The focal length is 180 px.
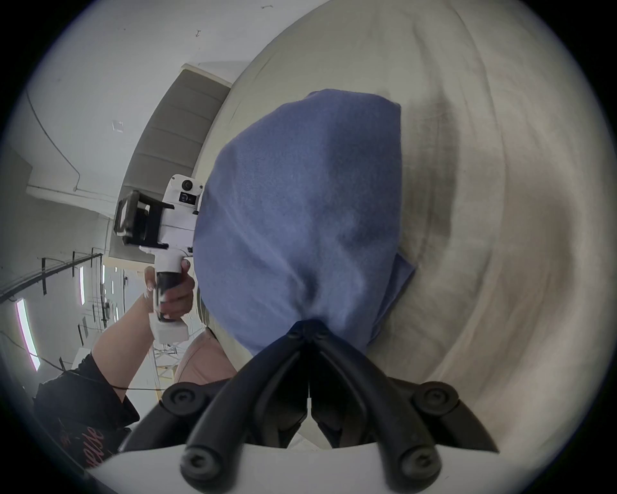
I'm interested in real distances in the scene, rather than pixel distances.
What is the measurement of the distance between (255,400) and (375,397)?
4.0 centimetres

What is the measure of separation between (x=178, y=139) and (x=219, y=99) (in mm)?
375

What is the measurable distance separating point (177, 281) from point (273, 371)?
224 millimetres

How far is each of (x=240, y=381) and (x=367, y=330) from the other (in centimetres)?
8.3

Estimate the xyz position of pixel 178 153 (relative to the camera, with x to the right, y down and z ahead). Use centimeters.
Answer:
(-64.9, -47.2, 68.5)

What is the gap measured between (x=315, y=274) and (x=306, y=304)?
2.1 cm

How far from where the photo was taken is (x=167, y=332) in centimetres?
19.4

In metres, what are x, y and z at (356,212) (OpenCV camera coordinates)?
(0.026, -0.018, 0.093)

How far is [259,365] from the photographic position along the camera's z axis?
0.208 ft

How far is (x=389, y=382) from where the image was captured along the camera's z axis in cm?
5.1

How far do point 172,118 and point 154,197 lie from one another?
43.8 cm

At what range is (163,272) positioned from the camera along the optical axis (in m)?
0.195

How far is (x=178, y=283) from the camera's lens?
0.211 meters

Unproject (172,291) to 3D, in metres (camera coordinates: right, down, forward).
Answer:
(-0.189, 0.061, 0.203)

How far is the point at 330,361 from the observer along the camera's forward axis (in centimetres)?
6.9

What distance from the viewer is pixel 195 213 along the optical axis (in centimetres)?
19.7

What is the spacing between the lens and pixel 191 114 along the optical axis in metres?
0.680

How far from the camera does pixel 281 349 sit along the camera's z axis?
0.250ft
